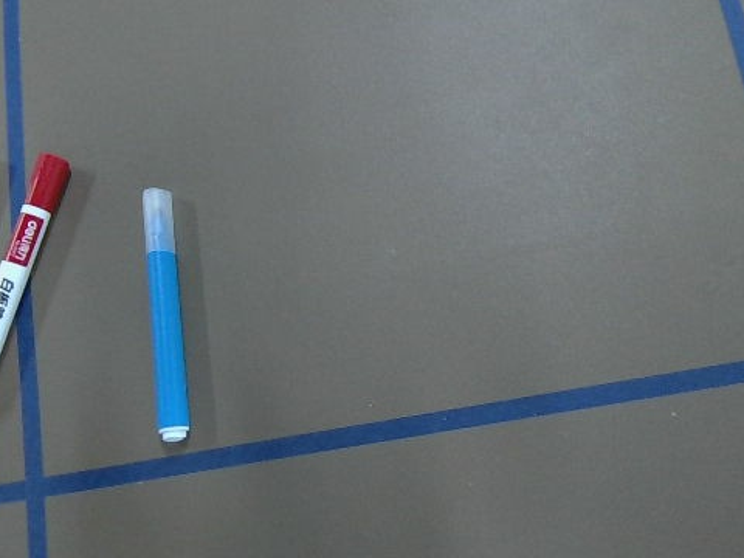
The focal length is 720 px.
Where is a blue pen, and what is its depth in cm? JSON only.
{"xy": [160, 236], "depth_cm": 37.6}
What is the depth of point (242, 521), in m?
0.350
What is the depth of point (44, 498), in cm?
36.7
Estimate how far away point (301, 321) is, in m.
0.367
